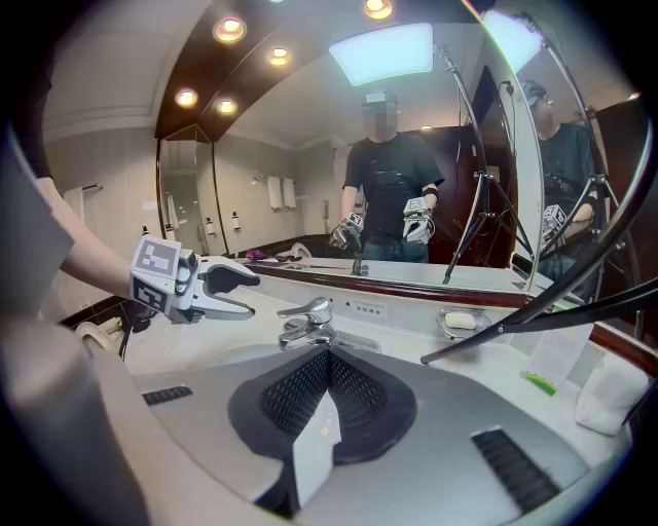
> How far is the spot at pixel (273, 143) from the spot at pixel (363, 246)? I need it in mm. A rough figure will do.
Estimated: 1684 millimeters.
> Distance of the spot at pixel (353, 312) from the lens? I need it in mm. A rough figure will do.
It's 411 millimeters away.
> Tell me the distance between the camera and the spot at pixel (195, 249). I need it in mm. A rough figure will do.
It's about 1098 millimeters away.
> Please report how much more distance separates the camera from the spot at pixel (372, 172) than from the spot at pixel (188, 282). I need it in mm. A rough figure will do.
Around 618 millimeters deeper.
> camera to the spot at pixel (391, 259) distance pls
I need it in mm. A rough figure will do.
Close to 924 millimeters.
> i need the depth for the spot at pixel (273, 143)
I need it in mm. A rough figure will do.
Estimated at 1511 millimeters.
